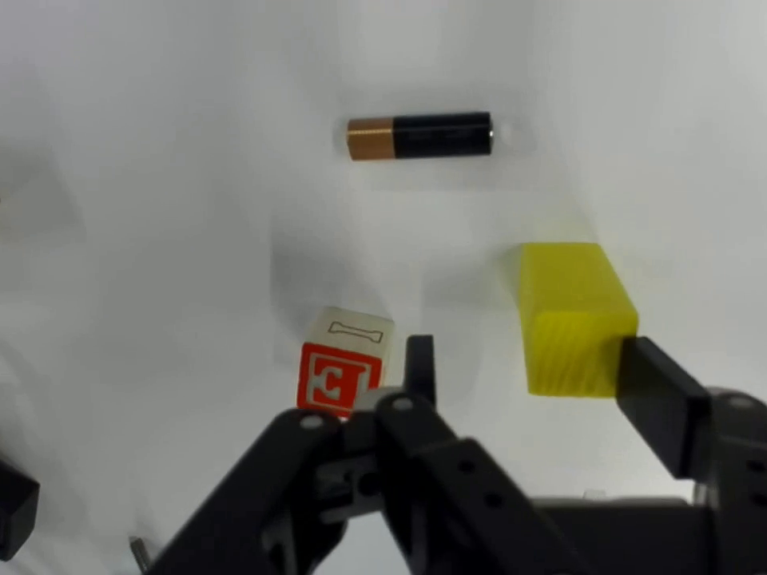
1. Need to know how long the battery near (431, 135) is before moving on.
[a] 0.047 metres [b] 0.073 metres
a
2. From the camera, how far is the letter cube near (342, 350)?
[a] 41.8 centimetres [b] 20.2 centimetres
b
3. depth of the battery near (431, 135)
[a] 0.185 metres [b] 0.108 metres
a
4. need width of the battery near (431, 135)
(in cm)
1.3 centimetres.
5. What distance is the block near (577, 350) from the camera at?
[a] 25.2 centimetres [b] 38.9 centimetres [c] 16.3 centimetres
c
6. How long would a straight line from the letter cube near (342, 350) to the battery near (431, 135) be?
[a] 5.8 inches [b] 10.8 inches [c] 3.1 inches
c
